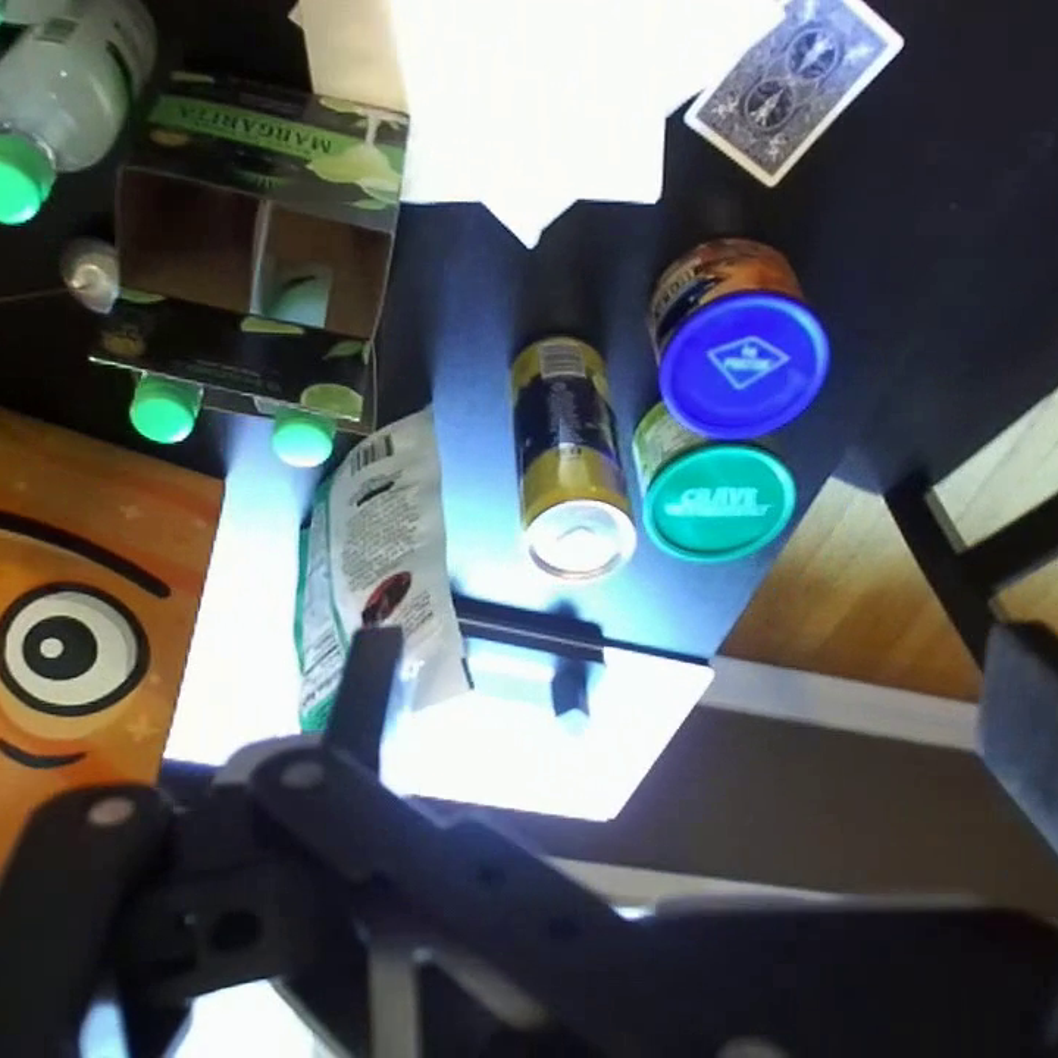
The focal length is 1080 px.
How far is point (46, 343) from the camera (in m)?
0.602
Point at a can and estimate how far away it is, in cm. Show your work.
Pixel: (742, 347)
Edges: (685, 254), (777, 428)
Size in pixels = √((777 - 685)² + (428 - 254)²) = 197 px
Real size ≈ 10.5 cm
Depth = focal length · real size / size in pixels = 1080 · 10.5 / 197 = 57.6 cm
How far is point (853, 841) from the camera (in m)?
1.843
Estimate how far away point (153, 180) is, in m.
0.426
